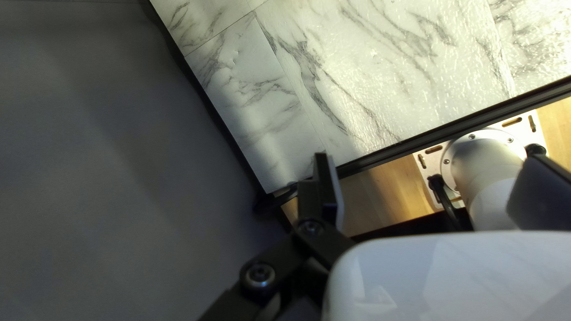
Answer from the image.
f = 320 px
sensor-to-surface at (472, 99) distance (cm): 51
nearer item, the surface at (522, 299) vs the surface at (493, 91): surface at (522, 299)
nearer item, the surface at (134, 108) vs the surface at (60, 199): surface at (60, 199)
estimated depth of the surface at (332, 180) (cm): 13
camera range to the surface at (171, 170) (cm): 51
